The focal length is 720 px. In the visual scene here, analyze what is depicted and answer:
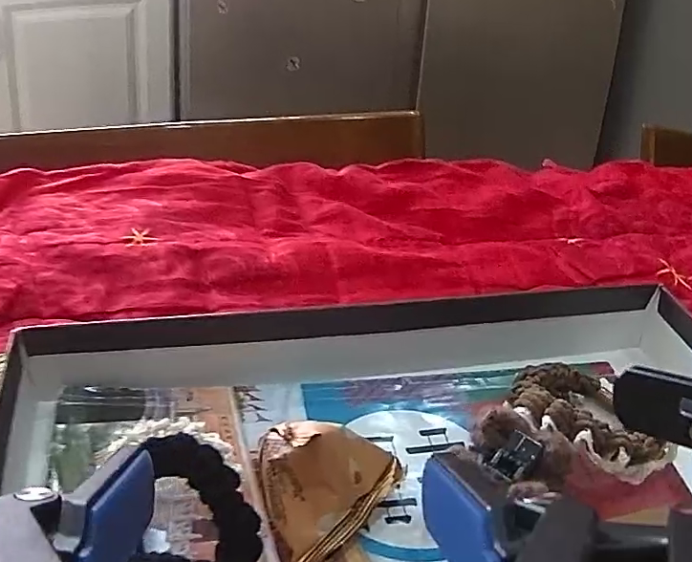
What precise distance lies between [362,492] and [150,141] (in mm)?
450

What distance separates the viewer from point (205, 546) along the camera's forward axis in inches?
8.54

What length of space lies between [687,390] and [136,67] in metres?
1.571

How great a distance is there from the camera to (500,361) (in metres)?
0.335

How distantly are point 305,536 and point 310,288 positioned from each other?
0.176m

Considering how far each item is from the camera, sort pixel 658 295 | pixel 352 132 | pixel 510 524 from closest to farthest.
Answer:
pixel 510 524, pixel 658 295, pixel 352 132

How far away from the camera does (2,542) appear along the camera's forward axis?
8.2cm

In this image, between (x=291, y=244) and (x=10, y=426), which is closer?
(x=10, y=426)

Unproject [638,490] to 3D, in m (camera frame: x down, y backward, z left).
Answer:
(0.087, -0.272, -0.124)

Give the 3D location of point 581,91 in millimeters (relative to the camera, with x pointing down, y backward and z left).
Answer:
(-408, -1444, -513)

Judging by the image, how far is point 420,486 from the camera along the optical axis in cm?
26.8

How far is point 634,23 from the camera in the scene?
1.426 m

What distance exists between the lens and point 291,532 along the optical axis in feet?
0.762

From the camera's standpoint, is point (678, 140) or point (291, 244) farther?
point (678, 140)

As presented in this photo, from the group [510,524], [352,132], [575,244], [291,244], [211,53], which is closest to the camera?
[510,524]

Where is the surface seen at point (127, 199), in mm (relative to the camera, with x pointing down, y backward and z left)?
(-54, -451, 143)

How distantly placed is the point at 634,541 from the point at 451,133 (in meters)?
1.382

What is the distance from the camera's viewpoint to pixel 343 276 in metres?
0.396

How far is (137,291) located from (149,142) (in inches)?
10.99

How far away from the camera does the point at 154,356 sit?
29.2 centimetres

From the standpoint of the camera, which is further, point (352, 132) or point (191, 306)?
point (352, 132)

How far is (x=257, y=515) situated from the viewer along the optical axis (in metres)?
0.230

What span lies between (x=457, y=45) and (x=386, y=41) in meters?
0.145
